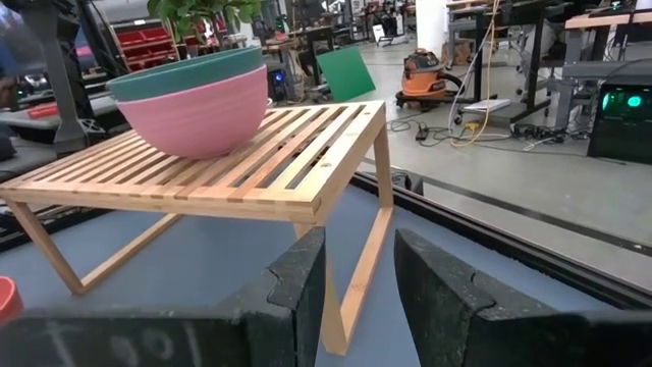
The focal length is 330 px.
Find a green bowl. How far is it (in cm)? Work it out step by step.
Location: (186, 74)
Endpoints: (112, 92), (261, 56)
Span in pixels = √((261 − 112)² + (92 − 56)²) = 153 px
True span ≈ 13.7 cm
Distance = focal length × true span ÷ span in pixels = 330 × 13.7 ÷ 153 = 29.5 cm
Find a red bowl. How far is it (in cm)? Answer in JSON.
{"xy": [10, 297], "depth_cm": 34.7}
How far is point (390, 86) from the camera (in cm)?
369.5
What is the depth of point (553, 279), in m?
0.347
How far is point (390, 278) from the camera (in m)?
0.384
